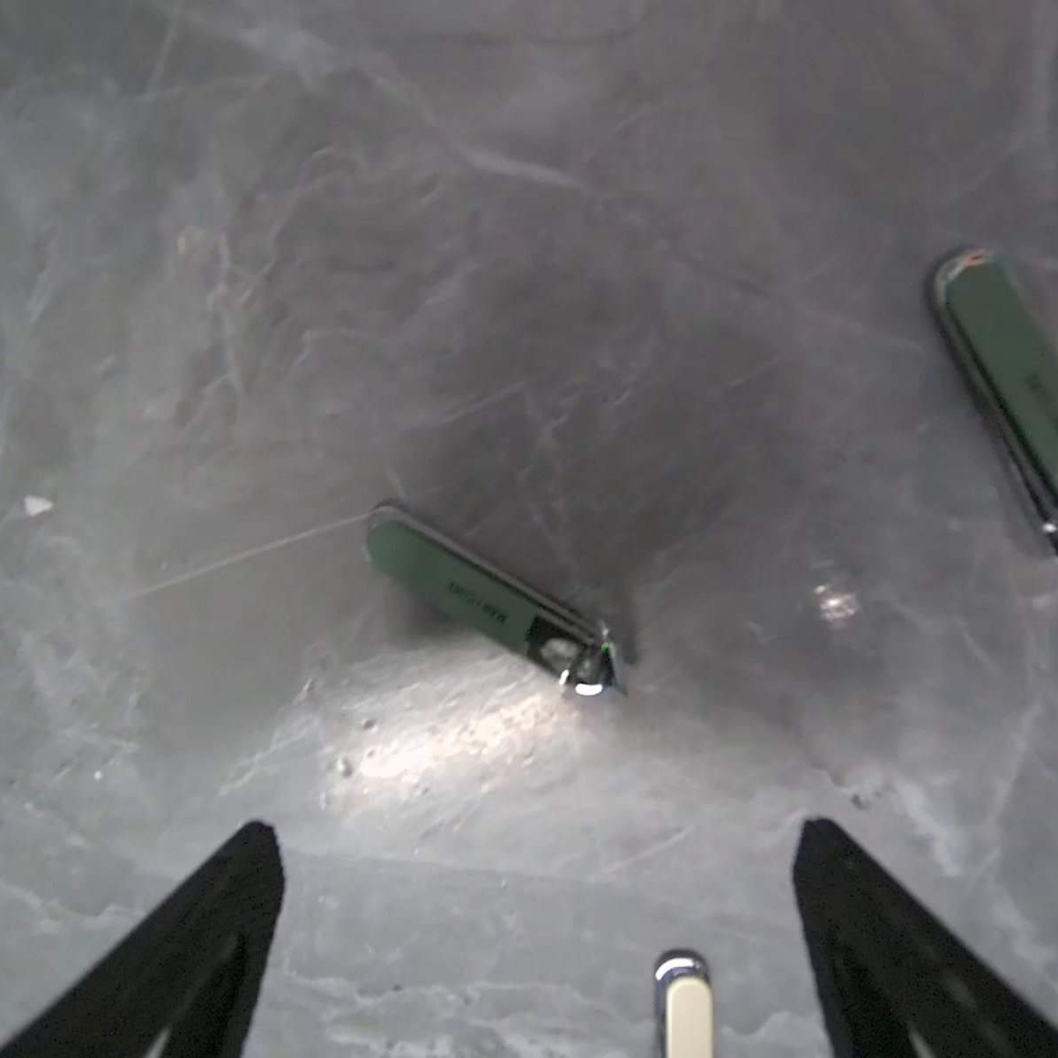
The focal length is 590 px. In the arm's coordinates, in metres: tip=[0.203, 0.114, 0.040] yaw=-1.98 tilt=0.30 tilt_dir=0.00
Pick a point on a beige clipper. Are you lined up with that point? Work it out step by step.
Beige clipper: pixel (683, 1003)
Where the gripper would land: (527, 733)
Error right in the image: about 0.037 m
Error up in the image: about -0.060 m
Image right, in the arm's axes = (cos(yaw), sin(yaw)) = (cos(-1.98), sin(-1.98)) = (-0.398, -0.917)
Image up, in the arm's axes = (-sin(yaw), cos(yaw)) = (0.917, -0.398)
Move = error right * image right + error up * image up = 0.037 * (-0.398, -0.917) + (-0.060) * (0.917, -0.398) = (-0.070, -0.010) m
New position = tip + move = (0.203, 0.114) + (-0.070, -0.010) = (0.133, 0.104) m
Distance to move = sqrt((-0.070)^2 + (-0.010)^2) = 0.071 m
Lined up (within 0.02 m)? 0.071 >= 0.02, so no
